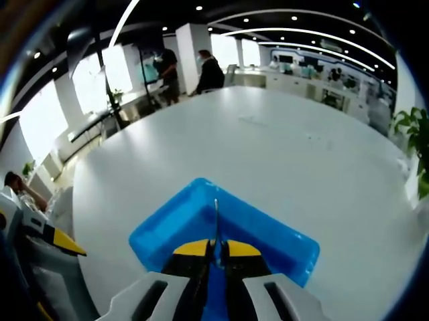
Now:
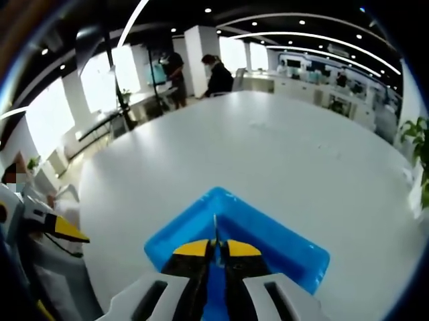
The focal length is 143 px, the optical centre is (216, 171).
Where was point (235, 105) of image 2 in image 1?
[227, 100]
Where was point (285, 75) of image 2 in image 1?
[277, 71]
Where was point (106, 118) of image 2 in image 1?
[97, 118]
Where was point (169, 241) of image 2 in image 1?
[154, 233]
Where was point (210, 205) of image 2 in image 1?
[193, 196]
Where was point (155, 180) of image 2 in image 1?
[143, 176]
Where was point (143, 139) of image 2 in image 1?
[134, 136]
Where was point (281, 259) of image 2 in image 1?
[269, 250]
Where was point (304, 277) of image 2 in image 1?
[295, 270]
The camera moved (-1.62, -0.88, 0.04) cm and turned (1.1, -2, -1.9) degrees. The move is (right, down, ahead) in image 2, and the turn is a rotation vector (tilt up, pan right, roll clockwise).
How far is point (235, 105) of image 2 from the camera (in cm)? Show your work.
Match in image 1: (227, 100)
Lens distortion: too large to triangulate
Depth ≈ 64.1 cm
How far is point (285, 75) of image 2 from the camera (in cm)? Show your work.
Match in image 1: (277, 71)
Lens distortion: too large to triangulate
Depth ≈ 346.6 cm
